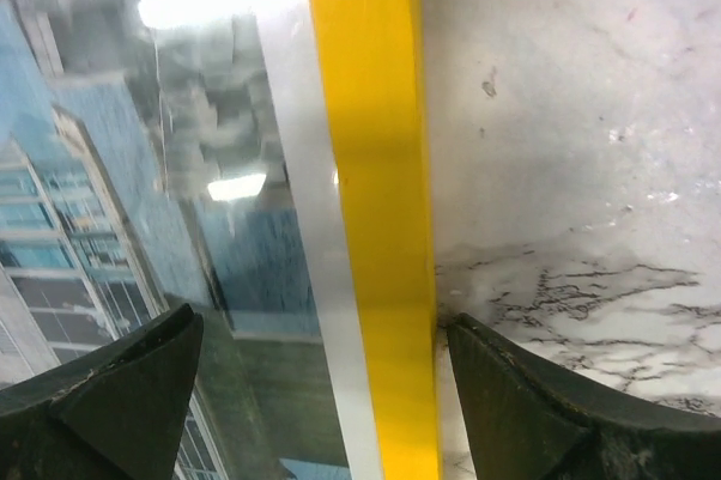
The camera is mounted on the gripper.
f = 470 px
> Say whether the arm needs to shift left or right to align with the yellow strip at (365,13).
From what I can see, right.
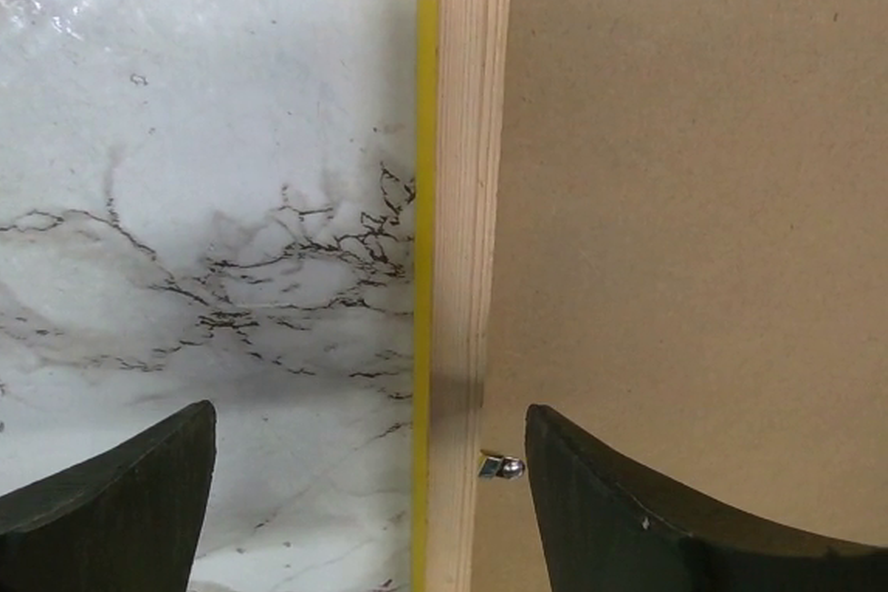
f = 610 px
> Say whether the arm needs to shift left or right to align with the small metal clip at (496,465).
From what I can see, right.
